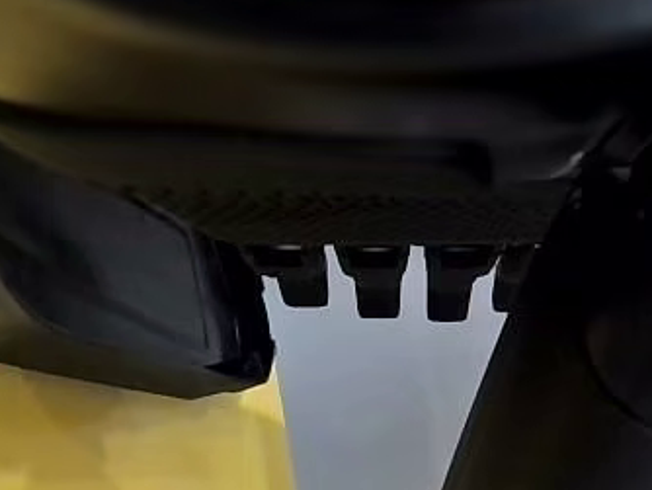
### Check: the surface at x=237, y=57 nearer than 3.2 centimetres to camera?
No

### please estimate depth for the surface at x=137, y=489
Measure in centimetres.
24.4

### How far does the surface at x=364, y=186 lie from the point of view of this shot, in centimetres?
6.7

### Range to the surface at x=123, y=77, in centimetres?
5.5

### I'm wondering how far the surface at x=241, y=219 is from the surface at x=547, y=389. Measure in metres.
0.046

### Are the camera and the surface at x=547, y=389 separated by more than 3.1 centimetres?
Yes

